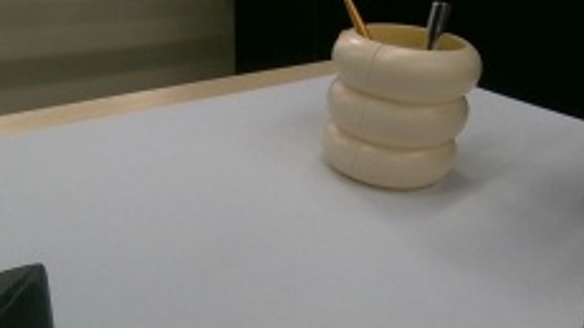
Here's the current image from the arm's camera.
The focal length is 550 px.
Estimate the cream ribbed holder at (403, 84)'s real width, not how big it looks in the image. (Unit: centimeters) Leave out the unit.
9.7
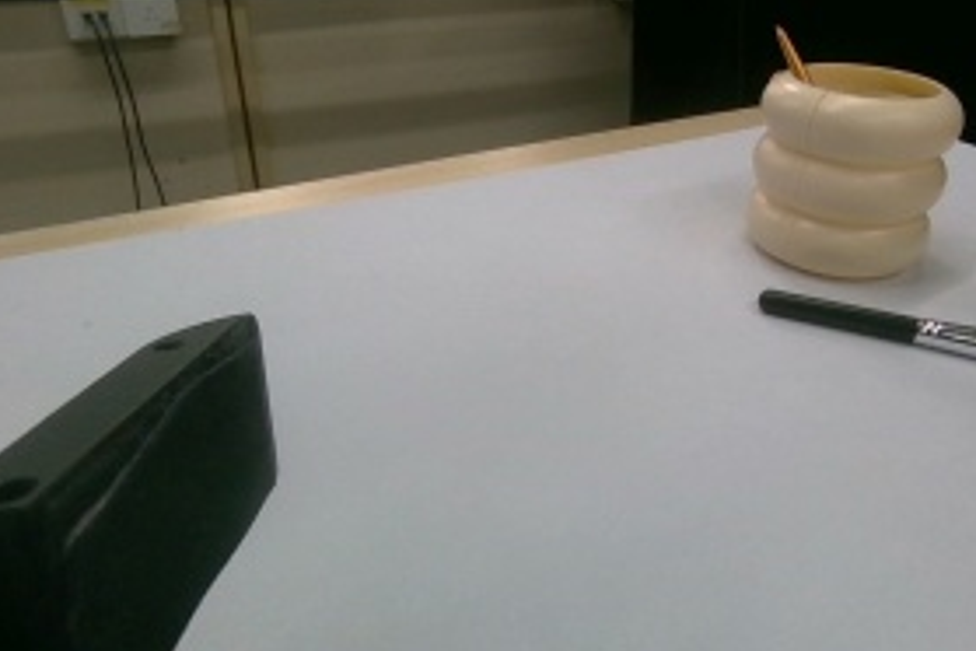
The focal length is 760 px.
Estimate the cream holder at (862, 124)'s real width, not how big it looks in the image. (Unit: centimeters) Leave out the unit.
9.9
